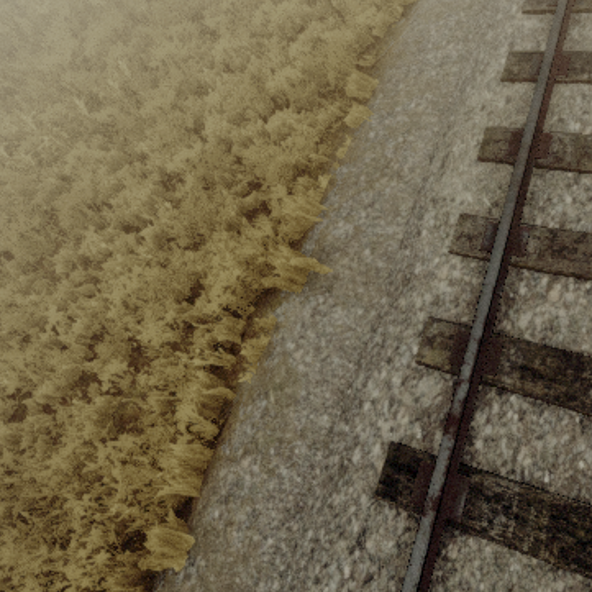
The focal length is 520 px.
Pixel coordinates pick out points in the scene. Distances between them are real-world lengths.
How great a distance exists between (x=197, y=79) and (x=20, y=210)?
126 inches

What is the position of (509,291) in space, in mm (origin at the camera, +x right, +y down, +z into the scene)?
(1815, -41, 4283)

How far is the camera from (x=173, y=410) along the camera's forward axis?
6.24 metres

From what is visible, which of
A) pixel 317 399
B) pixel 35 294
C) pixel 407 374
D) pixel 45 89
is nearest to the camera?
pixel 407 374

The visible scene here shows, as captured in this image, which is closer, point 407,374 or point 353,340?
point 407,374

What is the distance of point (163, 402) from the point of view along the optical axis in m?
6.16

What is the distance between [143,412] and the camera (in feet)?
21.2

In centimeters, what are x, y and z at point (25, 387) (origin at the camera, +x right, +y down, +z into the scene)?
(-305, 97, 701)

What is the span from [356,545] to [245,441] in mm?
1400

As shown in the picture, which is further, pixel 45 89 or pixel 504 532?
pixel 45 89

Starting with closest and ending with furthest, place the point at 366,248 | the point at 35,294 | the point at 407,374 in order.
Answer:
the point at 407,374
the point at 366,248
the point at 35,294

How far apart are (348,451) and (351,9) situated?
5.99m

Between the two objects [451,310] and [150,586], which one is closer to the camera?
[451,310]

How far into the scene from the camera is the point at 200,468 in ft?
18.3

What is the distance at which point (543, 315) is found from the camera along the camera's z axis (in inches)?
161

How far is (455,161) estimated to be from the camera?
5000 millimetres

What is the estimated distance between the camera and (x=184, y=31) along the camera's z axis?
8671 millimetres

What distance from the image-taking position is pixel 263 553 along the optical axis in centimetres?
468

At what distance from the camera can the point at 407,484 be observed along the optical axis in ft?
13.5

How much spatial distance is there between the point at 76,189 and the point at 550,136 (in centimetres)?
630

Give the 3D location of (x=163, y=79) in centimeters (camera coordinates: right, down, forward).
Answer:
(-218, -363, 873)

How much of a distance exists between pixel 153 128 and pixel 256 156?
7.46ft

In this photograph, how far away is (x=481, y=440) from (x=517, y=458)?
11.1 inches
